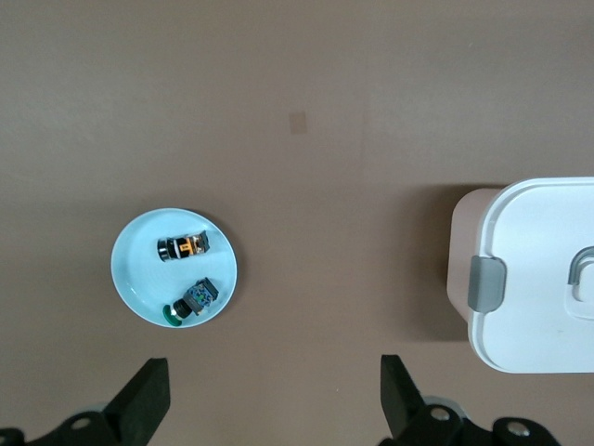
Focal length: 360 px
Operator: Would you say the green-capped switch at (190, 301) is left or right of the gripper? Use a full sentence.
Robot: Horizontally, the green-capped switch at (190, 301) is offset from the gripper to the left.
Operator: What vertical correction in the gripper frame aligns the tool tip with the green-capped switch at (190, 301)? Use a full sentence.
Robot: The up/down move of the end effector in its own frame that lines it up with the green-capped switch at (190, 301) is 7.7 centimeters down.
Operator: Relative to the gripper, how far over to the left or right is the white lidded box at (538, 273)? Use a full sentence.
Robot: Measured left/right from the fingertips, the white lidded box at (538, 273) sits 28.0 centimeters right.
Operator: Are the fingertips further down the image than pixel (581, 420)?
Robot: No.
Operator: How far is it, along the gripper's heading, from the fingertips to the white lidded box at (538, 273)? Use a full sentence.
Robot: Along the gripper's pointing direction, the white lidded box at (538, 273) lies ahead of the fingertips by 24.0 centimeters.
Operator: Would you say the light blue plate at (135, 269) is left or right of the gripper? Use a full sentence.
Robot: The lateral correction needed for the light blue plate at (135, 269) is to the left.
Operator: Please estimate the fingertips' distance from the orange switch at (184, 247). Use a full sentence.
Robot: From the end effector fingertips to the orange switch at (184, 247) it is 37.5 centimeters.
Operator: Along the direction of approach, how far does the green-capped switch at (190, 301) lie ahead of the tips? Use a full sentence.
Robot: Along the gripper's pointing direction, the green-capped switch at (190, 301) lies ahead of the fingertips by 35.3 centimeters.
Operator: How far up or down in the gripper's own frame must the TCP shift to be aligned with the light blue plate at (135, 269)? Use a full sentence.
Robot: In the gripper frame, the vertical correction needed to align with the light blue plate at (135, 269) is 3.6 centimeters down.
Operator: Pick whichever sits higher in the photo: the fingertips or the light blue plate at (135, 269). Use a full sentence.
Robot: The light blue plate at (135, 269) is higher in the photo.
